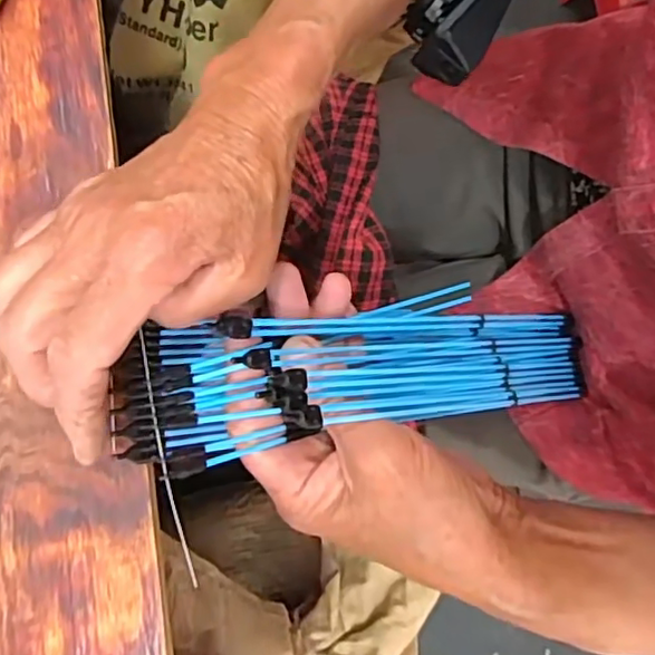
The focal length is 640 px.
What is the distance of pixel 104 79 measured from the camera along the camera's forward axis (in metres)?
0.287

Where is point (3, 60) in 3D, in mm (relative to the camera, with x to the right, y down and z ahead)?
(-156, -128, 282)

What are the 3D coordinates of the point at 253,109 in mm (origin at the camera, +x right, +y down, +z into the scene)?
(-30, -89, 248)

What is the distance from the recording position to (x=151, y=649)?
0.278 meters

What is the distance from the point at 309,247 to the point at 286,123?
8.56 inches

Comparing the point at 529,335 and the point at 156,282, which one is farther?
the point at 529,335

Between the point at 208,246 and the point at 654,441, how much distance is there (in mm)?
335

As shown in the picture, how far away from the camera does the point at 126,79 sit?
81.2cm

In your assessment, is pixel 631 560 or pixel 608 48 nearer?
pixel 631 560

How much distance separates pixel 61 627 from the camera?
0.895 ft

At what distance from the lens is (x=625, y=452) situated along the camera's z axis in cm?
47.1

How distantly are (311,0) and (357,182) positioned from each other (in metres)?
0.224

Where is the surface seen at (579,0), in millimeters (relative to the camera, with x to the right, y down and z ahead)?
(439, -575, 1082)

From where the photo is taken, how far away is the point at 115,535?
0.908ft

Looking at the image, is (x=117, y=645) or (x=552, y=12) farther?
(x=552, y=12)

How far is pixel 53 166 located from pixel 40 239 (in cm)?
5.3

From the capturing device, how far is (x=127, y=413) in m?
0.272

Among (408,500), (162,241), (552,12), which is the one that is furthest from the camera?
(552,12)

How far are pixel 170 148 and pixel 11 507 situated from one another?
16.1 cm

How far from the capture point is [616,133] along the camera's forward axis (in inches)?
16.49

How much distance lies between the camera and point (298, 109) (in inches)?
10.01

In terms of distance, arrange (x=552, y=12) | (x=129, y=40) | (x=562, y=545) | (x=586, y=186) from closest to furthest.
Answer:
(x=562, y=545), (x=586, y=186), (x=129, y=40), (x=552, y=12)

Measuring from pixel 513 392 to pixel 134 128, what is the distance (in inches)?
29.78
